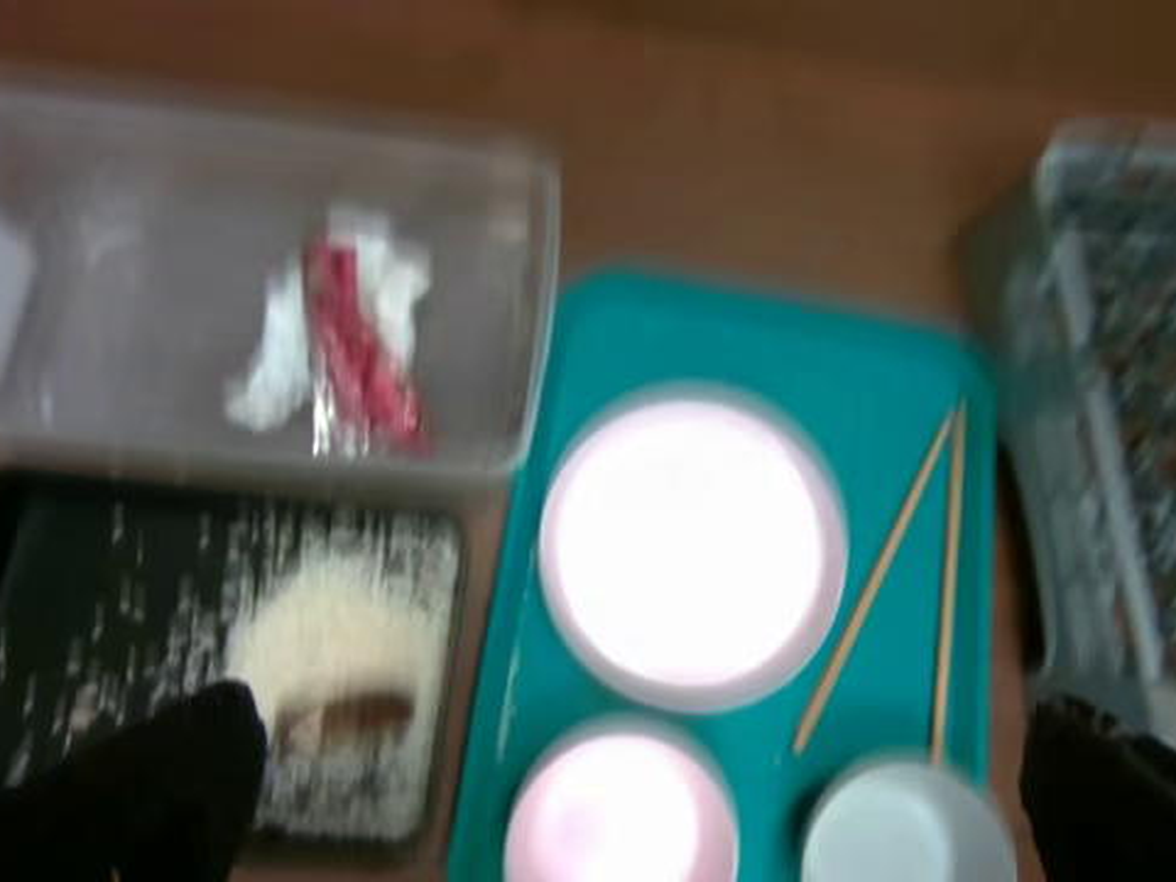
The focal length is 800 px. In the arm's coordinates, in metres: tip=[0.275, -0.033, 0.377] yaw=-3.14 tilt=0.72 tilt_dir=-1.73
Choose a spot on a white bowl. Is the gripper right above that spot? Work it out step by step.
White bowl: pixel (689, 518)
Spot straight below the gripper: (547, 666)
Gap right in the image ~ 0.084 m
Gap up in the image ~ 0.091 m
Image right, in the arm's axes = (cos(yaw), sin(yaw)) = (cos(-3.14), sin(-3.14)) = (-1.000, -0.002)
Image up, in the arm's axes = (-sin(yaw), cos(yaw)) = (0.002, -1.000)
Move = gap right * image right + gap up * image up = 0.084 * (-1.000, -0.002) + 0.091 * (0.002, -1.000) = (-0.084, -0.091) m
Target = tip + move = (0.275, -0.033) + (-0.084, -0.091) = (0.191, -0.124) m
Distance to move = sqrt((-0.084)**2 + (-0.091)**2) = 0.124 m
Lined up (within 0.02 m)? 0.124 >= 0.02, so no
